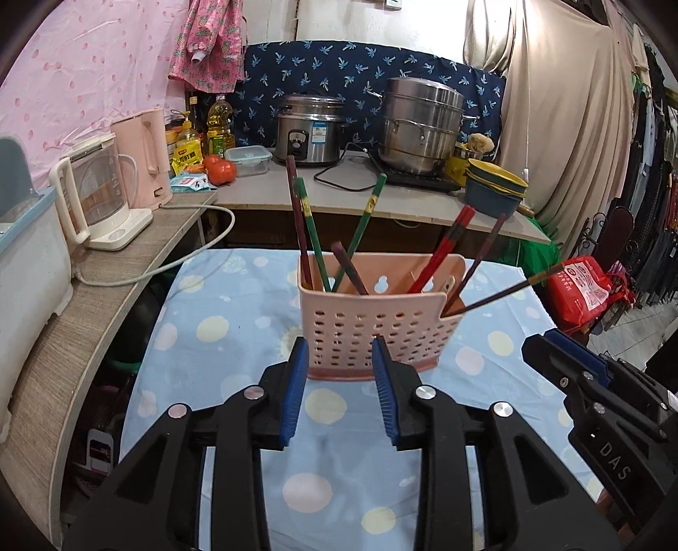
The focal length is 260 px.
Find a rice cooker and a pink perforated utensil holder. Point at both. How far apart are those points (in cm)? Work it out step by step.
Rice cooker: pixel (309, 132), depth ~ 76.1 cm
Pink perforated utensil holder: pixel (373, 326), depth ~ 24.7 cm
Offset across the image ~ 53.5 cm
Depth offset = 76.1 - 24.7 = 51.4 cm
Distance = sqrt(offset across the image**2 + depth offset**2) = sqrt(53.5**2 + 51.4**2) = 74.2 cm
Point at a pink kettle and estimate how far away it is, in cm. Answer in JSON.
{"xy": [144, 157], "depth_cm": 41.2}
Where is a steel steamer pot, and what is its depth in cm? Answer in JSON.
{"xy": [420, 127], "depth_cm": 67.0}
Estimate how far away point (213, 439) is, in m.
0.06
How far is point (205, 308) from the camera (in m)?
0.37
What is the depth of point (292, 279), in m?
0.45
